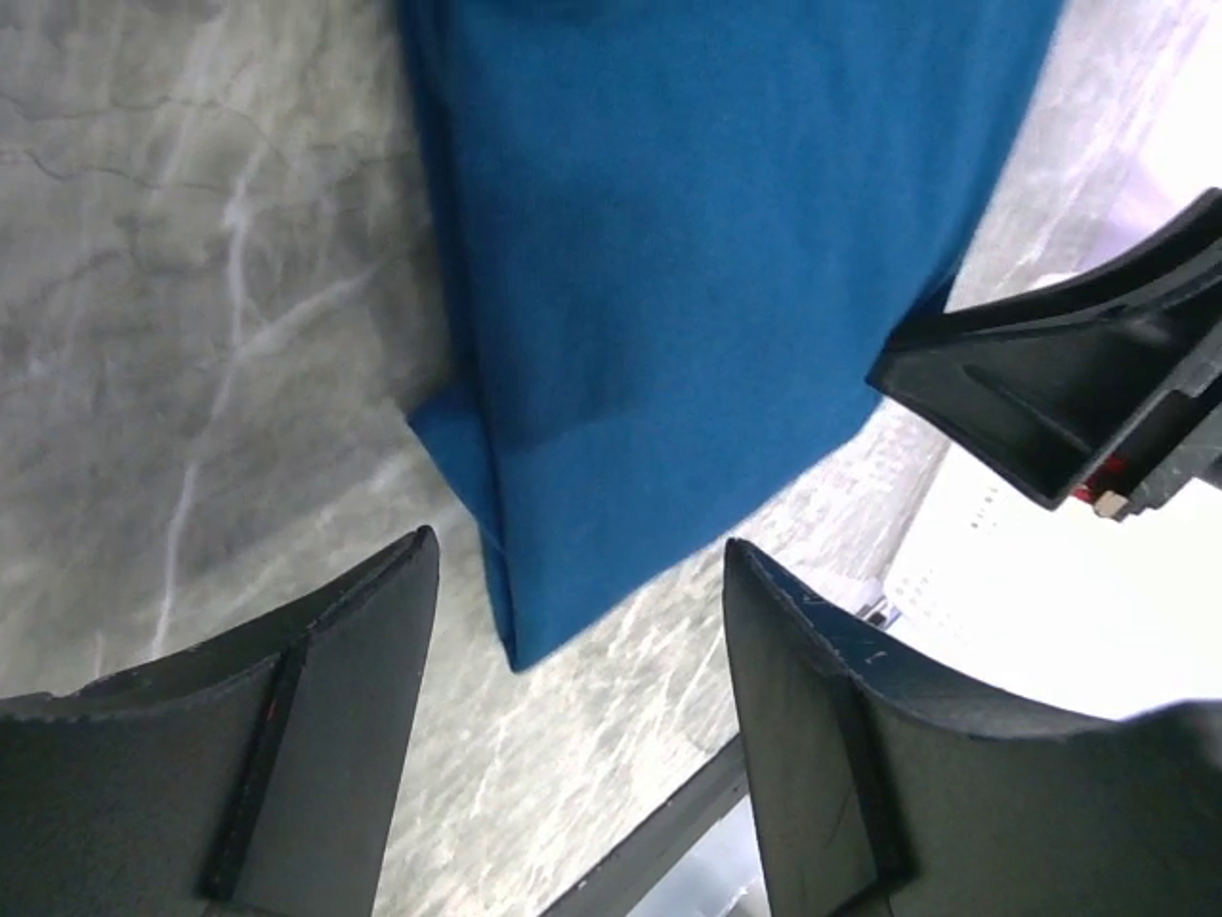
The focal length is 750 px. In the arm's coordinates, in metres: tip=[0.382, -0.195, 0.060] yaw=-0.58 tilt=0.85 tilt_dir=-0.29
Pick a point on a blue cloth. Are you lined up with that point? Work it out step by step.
Blue cloth: at (697, 199)
Going straight down, the gripper lands at: (462, 472)
Offset right in the picture ≈ 0.062 m
Offset up in the picture ≈ 0.049 m
Picture right, in the arm's axes = (cos(yaw), sin(yaw)) = (cos(-0.58), sin(-0.58)) = (0.836, -0.548)
Picture up, in the arm's axes = (-sin(yaw), cos(yaw)) = (0.548, 0.836)
Move = offset right × picture right + offset up × picture up = 0.062 × (0.836, -0.548) + 0.049 × (0.548, 0.836) = (0.079, 0.007) m
Target = tip + move = (0.382, -0.195) + (0.079, 0.007) = (0.461, -0.188) m
Distance to move = √(0.079² + 0.007²) = 0.079 m
Lined up (within 0.02 m)? 0.079 ≥ 0.02, so no
